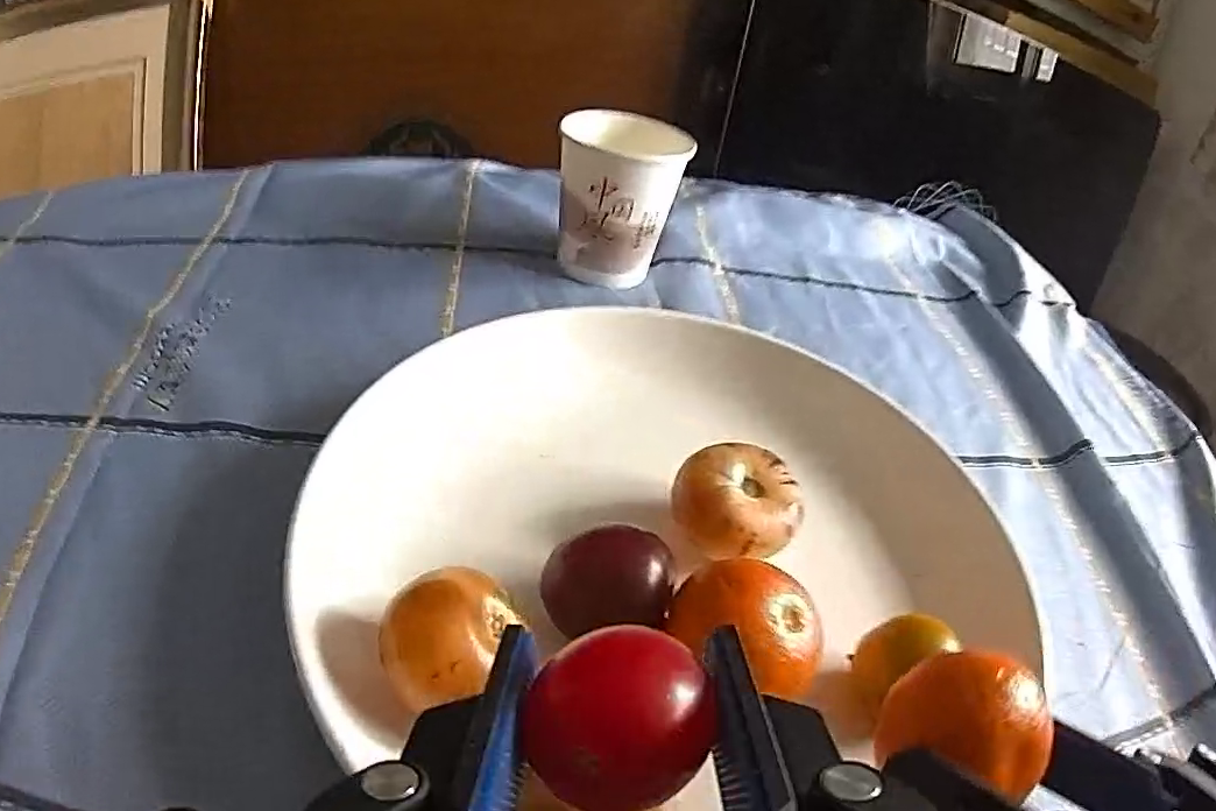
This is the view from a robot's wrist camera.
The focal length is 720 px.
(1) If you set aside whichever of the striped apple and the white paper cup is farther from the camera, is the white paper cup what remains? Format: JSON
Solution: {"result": "no"}
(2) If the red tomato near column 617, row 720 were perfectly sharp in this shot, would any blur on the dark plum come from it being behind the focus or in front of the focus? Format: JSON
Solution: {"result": "behind the focus"}
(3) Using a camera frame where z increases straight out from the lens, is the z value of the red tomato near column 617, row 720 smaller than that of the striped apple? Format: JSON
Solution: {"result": "yes"}
